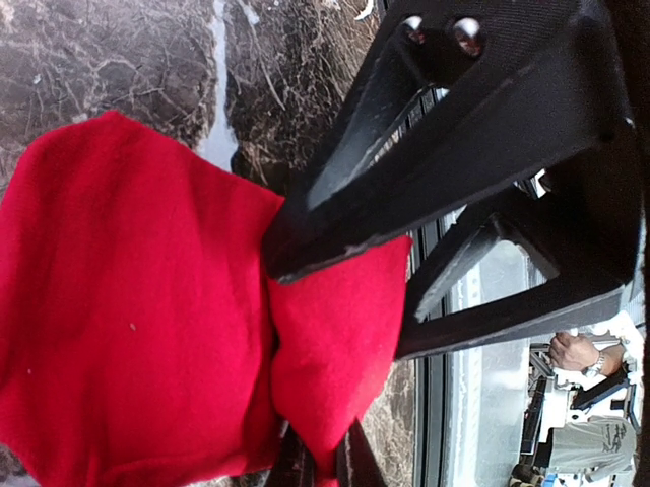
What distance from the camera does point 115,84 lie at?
0.066 m

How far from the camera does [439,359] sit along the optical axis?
192 mm

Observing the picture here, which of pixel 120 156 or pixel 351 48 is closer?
pixel 120 156

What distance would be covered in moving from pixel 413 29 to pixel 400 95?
0.057 ft

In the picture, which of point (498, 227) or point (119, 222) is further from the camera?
point (498, 227)

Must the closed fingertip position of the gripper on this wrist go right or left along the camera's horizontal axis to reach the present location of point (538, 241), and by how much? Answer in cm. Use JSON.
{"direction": "right", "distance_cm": 6.3}

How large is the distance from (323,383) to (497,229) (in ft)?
0.254

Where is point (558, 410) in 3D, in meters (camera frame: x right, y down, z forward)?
(0.651, 0.446, 0.711)

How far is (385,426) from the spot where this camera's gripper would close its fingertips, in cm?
6.5

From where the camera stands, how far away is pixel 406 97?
82mm

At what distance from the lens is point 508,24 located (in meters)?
0.047

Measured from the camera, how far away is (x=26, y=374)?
0.044 m

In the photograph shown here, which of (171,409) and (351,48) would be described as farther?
(351,48)

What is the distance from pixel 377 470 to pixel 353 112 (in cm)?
8.0

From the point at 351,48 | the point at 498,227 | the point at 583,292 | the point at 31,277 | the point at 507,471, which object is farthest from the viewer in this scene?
the point at 507,471

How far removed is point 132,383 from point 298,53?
12.1 centimetres

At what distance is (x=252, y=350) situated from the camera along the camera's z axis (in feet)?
0.273

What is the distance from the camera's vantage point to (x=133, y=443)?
58 millimetres

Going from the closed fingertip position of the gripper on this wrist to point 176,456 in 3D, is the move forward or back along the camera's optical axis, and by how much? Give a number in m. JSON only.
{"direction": "back", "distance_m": 0.026}

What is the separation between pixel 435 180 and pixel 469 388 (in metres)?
0.232

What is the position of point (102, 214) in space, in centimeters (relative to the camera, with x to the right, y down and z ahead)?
(-4.3, -0.6, 6.1)

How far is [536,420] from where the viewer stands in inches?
23.03

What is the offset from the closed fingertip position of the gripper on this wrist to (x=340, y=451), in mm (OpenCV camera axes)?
(3, -6, -22)

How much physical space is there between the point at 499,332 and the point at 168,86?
107mm

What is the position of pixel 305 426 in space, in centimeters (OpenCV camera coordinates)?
(-0.3, 4.3, 7.4)

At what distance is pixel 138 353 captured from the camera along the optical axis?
0.207 feet

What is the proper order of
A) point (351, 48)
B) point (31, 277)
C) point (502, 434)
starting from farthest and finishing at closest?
point (502, 434) → point (351, 48) → point (31, 277)
